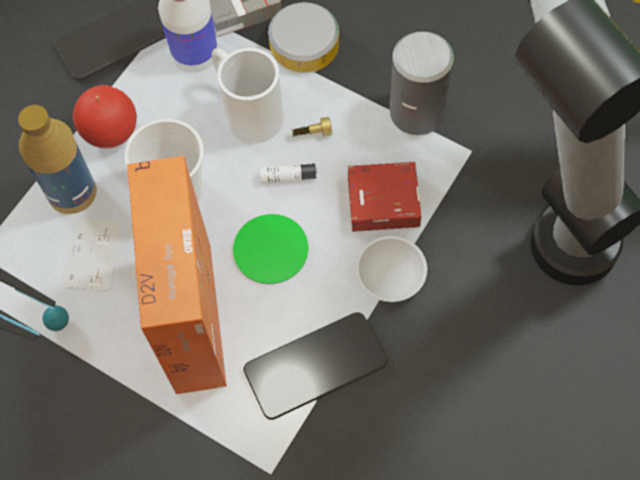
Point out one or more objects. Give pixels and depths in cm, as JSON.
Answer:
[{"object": "can", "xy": [420, 83], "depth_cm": 114.3}]

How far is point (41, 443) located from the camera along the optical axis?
110.7cm

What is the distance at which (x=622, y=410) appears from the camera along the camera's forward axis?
1.105 meters

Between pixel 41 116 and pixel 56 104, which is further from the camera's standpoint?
pixel 56 104

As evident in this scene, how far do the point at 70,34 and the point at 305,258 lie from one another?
42.4 cm

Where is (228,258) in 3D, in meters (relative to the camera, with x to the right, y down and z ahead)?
(-0.103, 0.021, 1.189)

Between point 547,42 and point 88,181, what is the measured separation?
1.998 feet

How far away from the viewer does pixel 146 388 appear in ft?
3.703

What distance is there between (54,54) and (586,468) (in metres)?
0.795

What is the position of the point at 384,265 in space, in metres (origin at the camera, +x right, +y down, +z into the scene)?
(0.072, 0.028, 1.176)

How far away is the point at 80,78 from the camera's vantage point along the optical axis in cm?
128.8

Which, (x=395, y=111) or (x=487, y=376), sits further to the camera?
(x=395, y=111)

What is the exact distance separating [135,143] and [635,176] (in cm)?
57.1

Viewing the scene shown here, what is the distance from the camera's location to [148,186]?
99.5cm

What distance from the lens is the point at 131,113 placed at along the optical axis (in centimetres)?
121.6

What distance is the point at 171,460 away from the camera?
1.096m

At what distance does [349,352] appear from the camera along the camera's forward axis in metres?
1.130
